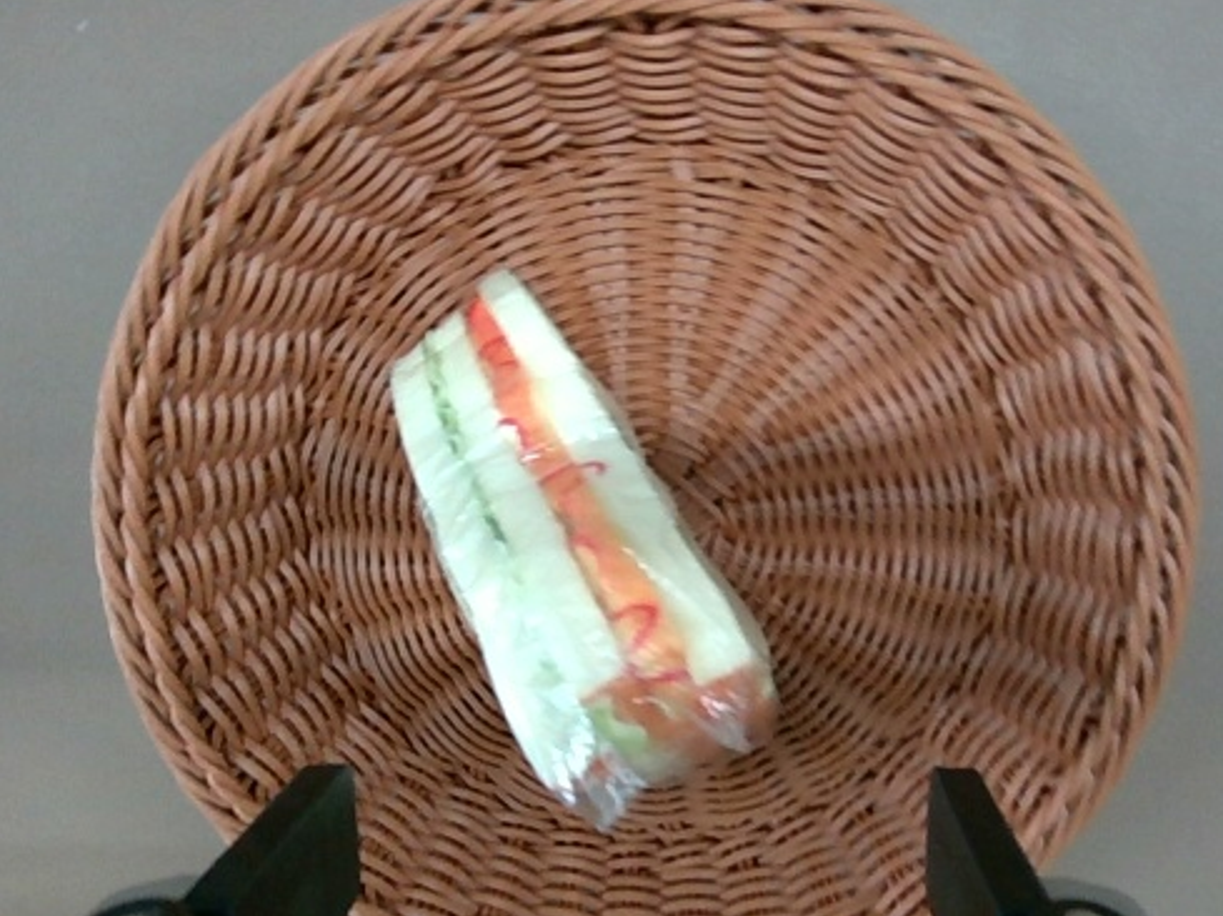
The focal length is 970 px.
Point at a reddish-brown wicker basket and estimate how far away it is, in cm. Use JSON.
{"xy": [966, 384], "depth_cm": 28.9}
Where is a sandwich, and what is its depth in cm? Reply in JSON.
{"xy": [573, 546], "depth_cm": 20.6}
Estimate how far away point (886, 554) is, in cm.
29.7
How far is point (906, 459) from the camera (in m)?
0.293
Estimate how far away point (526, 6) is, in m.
0.236
